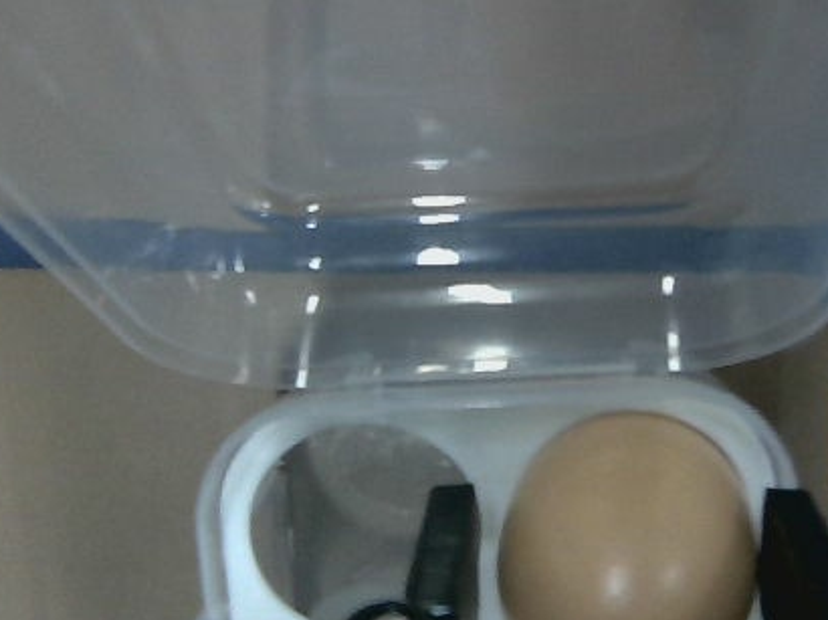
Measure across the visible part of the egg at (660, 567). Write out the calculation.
Actual span: about 3.9 cm
Opposite edges: (499, 567), (754, 567)
Span in the image = 754 - 499 = 255 px
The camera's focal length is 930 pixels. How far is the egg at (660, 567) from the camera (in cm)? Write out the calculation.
Depth = focal length * actual span / span in the image = 930 * 3.9 / 255 = 14.2 cm
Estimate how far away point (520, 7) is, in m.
0.175
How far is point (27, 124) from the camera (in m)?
0.182
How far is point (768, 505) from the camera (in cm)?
14.4
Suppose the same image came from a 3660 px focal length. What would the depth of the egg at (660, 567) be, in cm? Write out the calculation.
Depth = focal length * actual span / span in the image = 3660 * 3.9 / 255 = 56.0 cm
